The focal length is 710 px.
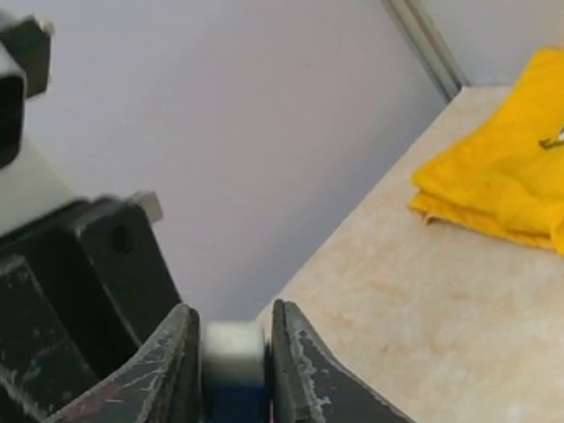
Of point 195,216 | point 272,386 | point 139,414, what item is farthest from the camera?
point 195,216

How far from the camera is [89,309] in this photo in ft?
0.631

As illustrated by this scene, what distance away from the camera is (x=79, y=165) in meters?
0.758

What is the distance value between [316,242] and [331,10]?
294 millimetres

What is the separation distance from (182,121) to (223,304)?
0.741ft

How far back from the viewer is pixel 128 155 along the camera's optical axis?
0.784m

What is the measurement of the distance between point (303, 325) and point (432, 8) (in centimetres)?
86.2

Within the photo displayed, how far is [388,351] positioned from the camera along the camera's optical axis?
650 mm

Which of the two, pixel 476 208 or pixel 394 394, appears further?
pixel 476 208

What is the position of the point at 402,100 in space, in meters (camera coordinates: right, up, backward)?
(0.162, 0.149, -0.961)

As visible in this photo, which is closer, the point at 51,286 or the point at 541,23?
the point at 51,286

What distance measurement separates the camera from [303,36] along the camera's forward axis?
2.880ft

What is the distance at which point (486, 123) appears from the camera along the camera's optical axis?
0.801 metres

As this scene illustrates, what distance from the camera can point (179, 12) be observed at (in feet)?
2.612

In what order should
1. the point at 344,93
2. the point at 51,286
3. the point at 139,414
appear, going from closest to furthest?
the point at 139,414 → the point at 51,286 → the point at 344,93

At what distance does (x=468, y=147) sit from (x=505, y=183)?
11.0cm

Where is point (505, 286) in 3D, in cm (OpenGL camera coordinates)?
(19.5, -6.6, -62.3)

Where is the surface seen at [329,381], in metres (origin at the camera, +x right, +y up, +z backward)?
(0.007, -0.024, -0.099)

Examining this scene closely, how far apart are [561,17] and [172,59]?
43.2 centimetres

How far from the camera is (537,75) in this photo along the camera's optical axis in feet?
2.630

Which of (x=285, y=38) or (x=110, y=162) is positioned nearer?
(x=110, y=162)

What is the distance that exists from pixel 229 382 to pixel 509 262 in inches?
22.05

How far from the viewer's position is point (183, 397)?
103 mm
